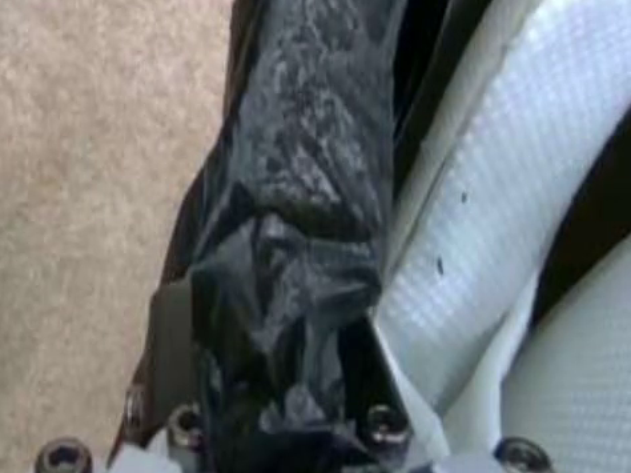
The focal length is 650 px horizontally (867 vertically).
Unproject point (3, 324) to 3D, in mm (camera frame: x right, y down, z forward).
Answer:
(-165, 35, 322)

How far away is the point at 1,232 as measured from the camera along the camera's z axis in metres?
0.337

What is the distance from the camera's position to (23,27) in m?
0.382

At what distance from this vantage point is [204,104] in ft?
1.348

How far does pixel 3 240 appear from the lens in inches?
13.23

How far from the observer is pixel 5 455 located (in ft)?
0.994

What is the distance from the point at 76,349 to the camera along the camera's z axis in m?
0.333

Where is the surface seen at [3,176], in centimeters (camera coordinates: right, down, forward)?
(-17.7, -2.6, 34.8)

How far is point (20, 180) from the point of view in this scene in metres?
0.351

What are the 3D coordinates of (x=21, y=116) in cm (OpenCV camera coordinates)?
(-17.3, -5.4, 36.4)

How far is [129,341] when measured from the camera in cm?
34.7

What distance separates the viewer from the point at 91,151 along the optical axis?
37.2 cm
